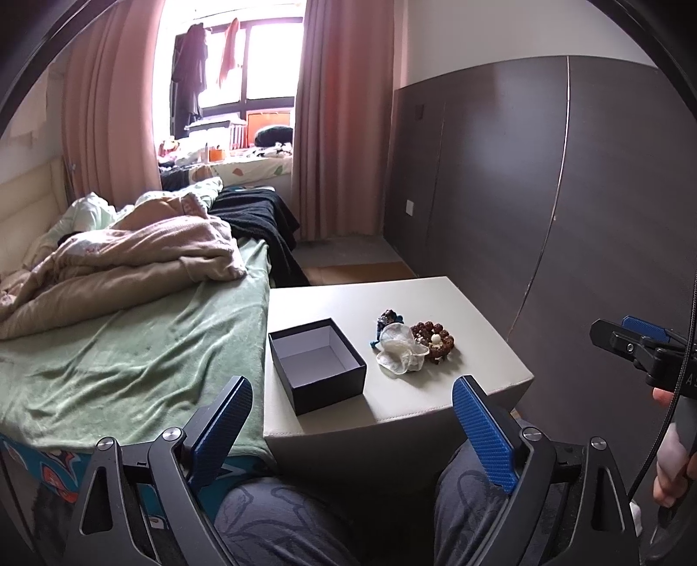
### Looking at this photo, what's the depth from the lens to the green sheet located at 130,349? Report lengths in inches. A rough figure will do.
The depth is 15 inches.

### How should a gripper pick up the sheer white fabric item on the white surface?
Pinch a fold gently

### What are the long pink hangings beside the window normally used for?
They are used to block light and give privacy.

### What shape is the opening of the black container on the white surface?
Roughly square

